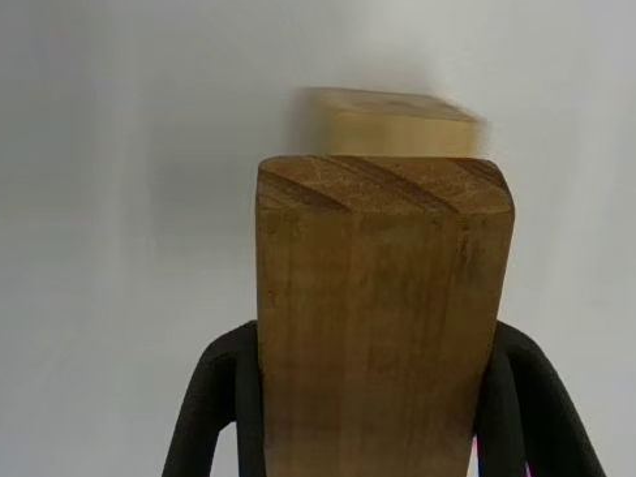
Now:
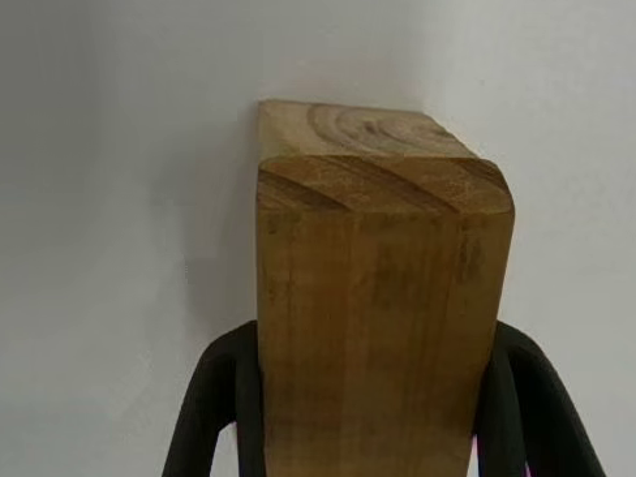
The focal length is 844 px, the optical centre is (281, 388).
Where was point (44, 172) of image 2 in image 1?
[85, 167]
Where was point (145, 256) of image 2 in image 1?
[171, 239]
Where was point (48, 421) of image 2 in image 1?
[89, 389]
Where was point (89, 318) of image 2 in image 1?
[123, 295]
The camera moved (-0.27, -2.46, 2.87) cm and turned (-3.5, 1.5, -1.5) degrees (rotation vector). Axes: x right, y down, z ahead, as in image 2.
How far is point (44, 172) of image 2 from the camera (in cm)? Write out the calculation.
Match in image 1: (85, 167)
Lens distortion: small
Without the rotation = (85, 167) rotated by (3.5, -1.5, 1.5) degrees = (64, 104)
Shift in y = 104 - 172 = -68 px
Pixels from centre = 104 - 388 = -284 px
Depth = (focal length * move down - pixels from centre * move ahead) / shift = (844 * (-2.46) - (-284) * 2.87) / (-68) = (-2076.24 - (-815.08)) / (-68) = -1261.16 / (-68) = 18.5 cm
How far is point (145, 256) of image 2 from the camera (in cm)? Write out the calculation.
Match in image 1: (171, 239)
Lens distortion: small
Without the rotation = (171, 239) rotated by (3.5, -1.5, 1.5) degrees = (152, 181)
Shift in y = 181 - 256 = -75 px
Pixels from centre = 181 - 388 = -207 px
Depth = (focal length * move down - pixels from centre * move ahead) / shift = (844 * (-2.46) - (-207) * 2.87) / (-75) = (-2076.24 - (-594.09)) / (-75) = -1482.15 / (-75) = 19.8 cm
